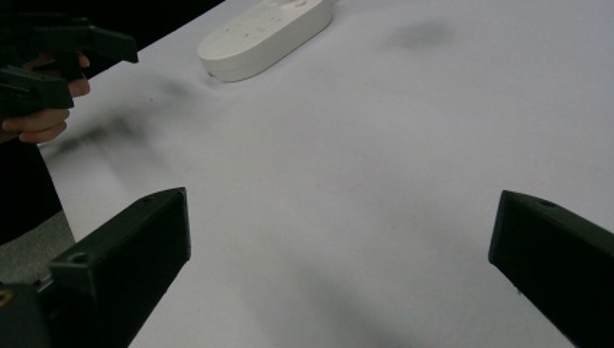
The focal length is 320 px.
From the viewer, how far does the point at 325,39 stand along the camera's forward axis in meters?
0.354

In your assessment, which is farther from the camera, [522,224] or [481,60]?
[481,60]

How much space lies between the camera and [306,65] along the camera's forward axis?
327 millimetres

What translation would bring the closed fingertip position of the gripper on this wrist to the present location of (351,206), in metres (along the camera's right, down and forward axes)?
(0.019, 0.012, 0.086)

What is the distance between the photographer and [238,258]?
0.646 ft

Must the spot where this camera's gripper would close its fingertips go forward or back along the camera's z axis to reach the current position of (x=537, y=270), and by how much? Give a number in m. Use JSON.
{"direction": "back", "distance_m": 0.035}

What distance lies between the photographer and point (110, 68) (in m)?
0.495

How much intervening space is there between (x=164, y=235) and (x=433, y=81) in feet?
0.784

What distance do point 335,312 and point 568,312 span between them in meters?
0.106

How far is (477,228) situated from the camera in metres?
0.166

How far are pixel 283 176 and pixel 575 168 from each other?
176mm

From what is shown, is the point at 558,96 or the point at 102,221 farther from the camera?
the point at 102,221

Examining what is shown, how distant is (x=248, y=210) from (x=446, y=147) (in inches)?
5.53

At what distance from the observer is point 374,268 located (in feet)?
0.549

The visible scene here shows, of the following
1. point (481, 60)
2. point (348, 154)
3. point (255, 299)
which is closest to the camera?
point (255, 299)

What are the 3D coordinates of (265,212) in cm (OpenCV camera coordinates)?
(-2.7, 2.6, 21.5)

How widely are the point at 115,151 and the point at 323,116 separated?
0.224 m

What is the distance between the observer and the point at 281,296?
0.566 ft

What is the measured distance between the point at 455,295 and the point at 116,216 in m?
0.145

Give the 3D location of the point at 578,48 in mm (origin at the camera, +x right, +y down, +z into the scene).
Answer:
(200, -93, 229)

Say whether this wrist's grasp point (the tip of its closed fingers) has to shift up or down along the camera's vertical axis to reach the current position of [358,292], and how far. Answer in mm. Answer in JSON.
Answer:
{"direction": "down", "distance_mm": 52}

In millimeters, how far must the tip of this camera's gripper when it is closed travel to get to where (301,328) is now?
84

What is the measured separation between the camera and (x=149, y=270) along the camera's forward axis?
0.074 meters

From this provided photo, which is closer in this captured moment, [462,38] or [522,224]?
[522,224]

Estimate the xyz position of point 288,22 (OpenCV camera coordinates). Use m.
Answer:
(-0.018, -0.166, 0.340)

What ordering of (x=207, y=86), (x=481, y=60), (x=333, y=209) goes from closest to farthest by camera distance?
1. (x=333, y=209)
2. (x=481, y=60)
3. (x=207, y=86)

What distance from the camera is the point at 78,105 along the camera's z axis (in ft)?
1.443
